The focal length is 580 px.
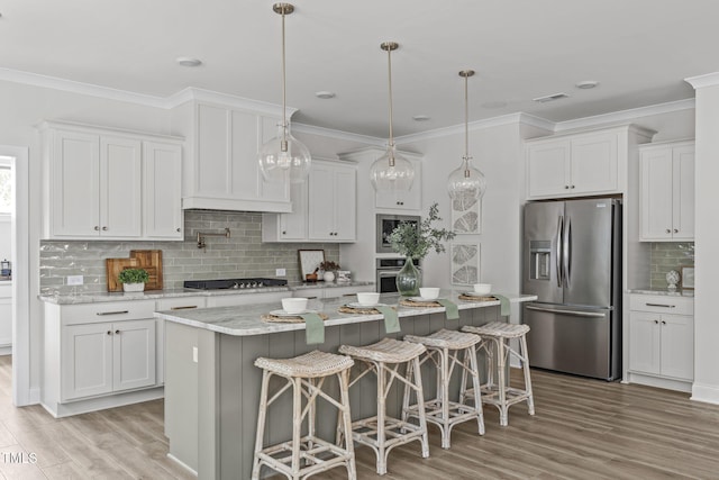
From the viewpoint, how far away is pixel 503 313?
14.2ft

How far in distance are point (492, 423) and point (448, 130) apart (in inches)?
142

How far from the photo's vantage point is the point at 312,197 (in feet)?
20.4

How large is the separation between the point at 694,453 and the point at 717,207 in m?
2.11

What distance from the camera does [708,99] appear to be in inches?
184

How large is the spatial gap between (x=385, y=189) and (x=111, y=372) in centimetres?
255

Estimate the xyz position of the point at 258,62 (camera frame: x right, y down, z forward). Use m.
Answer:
(-0.75, -1.32, 4.29)

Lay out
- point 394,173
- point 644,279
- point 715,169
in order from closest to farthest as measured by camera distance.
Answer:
point 394,173 < point 715,169 < point 644,279

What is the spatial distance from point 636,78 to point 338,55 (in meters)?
2.48

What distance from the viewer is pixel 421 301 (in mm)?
3898

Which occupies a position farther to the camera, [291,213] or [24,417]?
[291,213]

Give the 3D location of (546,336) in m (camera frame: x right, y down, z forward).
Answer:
(1.86, 0.96, 5.73)

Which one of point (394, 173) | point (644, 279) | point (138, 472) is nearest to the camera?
point (138, 472)

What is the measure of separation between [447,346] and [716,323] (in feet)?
8.21

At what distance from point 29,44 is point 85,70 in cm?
58

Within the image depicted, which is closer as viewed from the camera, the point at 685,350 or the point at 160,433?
the point at 160,433

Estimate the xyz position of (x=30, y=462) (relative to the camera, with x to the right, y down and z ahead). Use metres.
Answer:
(-1.92, 1.30, 3.38)

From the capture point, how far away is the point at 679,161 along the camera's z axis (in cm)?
522

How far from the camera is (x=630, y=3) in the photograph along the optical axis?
332 centimetres

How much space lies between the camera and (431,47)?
401 cm

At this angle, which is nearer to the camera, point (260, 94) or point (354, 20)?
point (354, 20)

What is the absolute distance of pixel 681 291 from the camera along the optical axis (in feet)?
17.8

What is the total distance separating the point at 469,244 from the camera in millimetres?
6441
